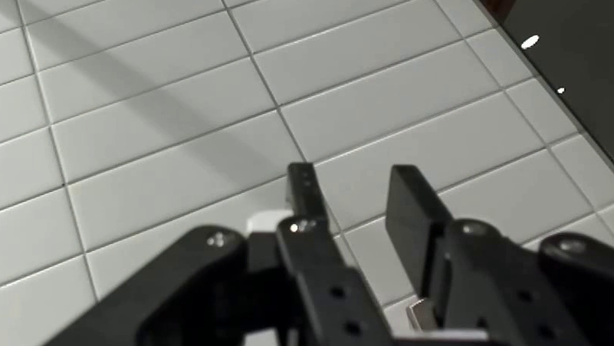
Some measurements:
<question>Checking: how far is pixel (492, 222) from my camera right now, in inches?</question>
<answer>about 22.1 inches</answer>
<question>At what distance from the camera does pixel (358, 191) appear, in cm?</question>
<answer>about 56.5 centimeters</answer>
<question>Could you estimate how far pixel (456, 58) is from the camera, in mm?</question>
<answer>about 633 millimeters</answer>
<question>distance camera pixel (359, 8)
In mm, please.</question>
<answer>about 664 millimeters</answer>
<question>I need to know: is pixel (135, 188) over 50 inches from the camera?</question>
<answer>no</answer>
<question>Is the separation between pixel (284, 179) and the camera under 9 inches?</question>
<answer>no</answer>
